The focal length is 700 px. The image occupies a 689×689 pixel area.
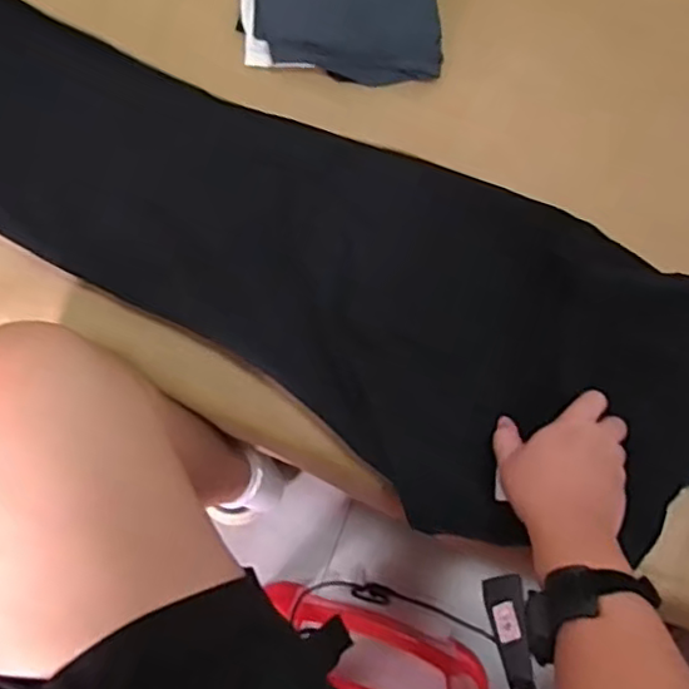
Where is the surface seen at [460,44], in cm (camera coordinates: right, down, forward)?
(12.9, -33.5, 75.3)

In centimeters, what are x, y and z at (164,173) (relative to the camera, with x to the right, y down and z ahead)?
(-16.1, -15.5, 61.5)

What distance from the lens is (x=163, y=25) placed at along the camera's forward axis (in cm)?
76.1

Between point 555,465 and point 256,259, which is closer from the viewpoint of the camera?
point 555,465

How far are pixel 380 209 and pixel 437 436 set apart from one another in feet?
0.715

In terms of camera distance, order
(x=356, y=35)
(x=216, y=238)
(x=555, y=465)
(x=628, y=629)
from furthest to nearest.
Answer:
1. (x=356, y=35)
2. (x=216, y=238)
3. (x=555, y=465)
4. (x=628, y=629)

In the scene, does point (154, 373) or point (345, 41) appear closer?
point (154, 373)

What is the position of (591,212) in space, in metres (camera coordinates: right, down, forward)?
(0.252, -0.136, 0.705)

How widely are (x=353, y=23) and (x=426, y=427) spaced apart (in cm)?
42.9

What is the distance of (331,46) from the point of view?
73.1 centimetres

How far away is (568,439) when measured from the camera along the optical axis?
582 millimetres

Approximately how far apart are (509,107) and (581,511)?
43.2 cm

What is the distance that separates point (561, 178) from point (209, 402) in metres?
0.424

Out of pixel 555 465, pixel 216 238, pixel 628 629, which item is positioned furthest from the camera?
pixel 216 238

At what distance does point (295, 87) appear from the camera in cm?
74.0

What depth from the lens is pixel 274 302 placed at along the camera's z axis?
65.4 centimetres

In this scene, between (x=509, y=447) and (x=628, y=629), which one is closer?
(x=628, y=629)

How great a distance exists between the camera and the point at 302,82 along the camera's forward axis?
2.436ft

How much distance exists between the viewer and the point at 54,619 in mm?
491

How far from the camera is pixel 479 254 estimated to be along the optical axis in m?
0.660

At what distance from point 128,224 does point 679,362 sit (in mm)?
500

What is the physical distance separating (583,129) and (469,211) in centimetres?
18.7

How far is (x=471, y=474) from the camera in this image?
2.063 feet
